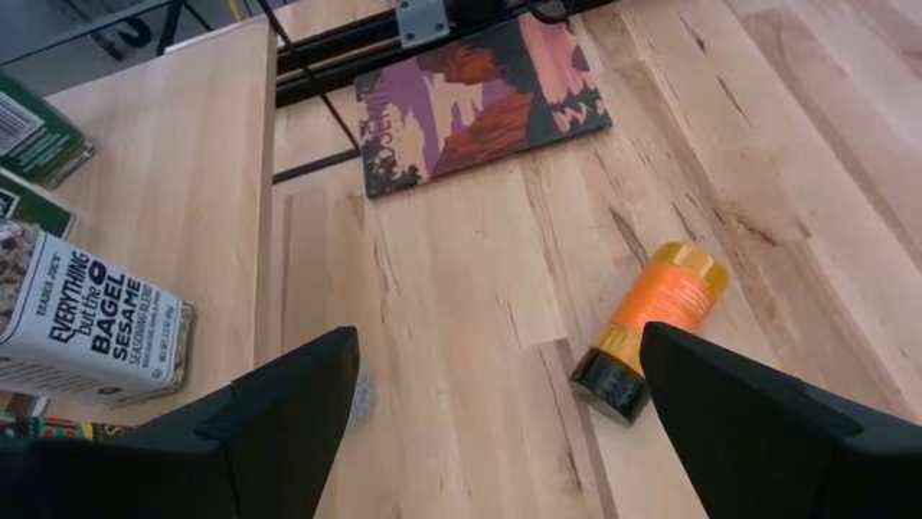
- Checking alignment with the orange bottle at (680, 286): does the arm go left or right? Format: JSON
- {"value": "right"}
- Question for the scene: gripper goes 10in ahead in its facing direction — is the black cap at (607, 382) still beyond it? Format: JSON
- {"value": false}
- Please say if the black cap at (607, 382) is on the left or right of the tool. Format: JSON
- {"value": "right"}
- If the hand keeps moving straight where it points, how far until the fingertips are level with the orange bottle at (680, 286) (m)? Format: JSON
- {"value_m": 0.157}
